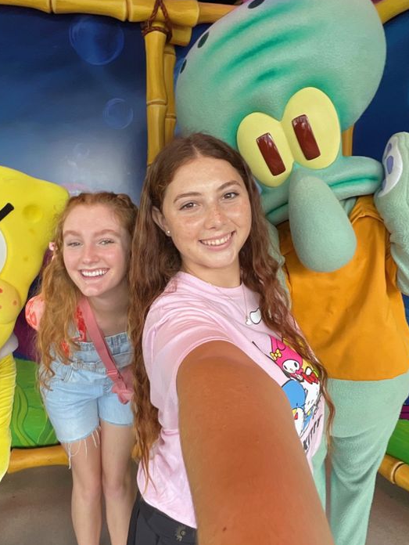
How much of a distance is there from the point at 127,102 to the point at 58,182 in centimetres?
35

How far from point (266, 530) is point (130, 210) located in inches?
34.1

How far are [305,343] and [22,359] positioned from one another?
1.07 meters

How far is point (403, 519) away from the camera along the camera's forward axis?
62.3 inches

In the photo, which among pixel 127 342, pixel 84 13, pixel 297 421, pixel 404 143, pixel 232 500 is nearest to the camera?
pixel 232 500

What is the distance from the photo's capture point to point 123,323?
1.09 m

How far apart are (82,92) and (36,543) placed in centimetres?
156

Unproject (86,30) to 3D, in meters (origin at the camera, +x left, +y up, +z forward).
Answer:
(0.37, 0.76, 1.28)

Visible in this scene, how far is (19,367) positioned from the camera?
56.8 inches

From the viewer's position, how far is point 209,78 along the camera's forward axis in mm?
889

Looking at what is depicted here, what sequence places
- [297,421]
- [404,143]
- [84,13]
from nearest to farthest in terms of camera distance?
[297,421], [404,143], [84,13]

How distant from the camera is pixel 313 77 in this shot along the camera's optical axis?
89 cm

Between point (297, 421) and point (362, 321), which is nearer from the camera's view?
point (297, 421)

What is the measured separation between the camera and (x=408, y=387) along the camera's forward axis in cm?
107

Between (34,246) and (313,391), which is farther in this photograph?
(34,246)

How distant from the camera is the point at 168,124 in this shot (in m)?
1.34

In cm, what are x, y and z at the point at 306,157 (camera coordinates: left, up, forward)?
(-22, 25, 90)

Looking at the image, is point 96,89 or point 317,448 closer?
point 317,448

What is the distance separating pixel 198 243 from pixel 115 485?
835 mm

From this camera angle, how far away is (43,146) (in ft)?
4.23

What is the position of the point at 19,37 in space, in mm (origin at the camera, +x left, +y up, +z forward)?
(579, 731, 1249)

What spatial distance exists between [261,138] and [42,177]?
77cm

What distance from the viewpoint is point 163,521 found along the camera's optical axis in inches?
30.0
